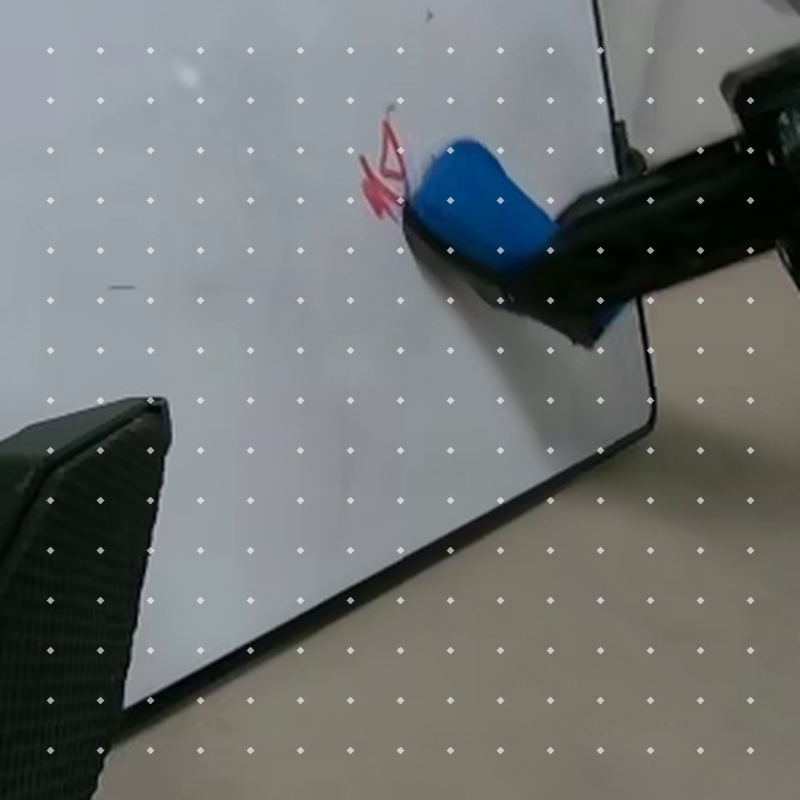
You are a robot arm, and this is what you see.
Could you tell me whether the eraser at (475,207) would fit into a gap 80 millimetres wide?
yes
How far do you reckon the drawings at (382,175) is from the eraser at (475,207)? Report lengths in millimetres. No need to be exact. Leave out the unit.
27
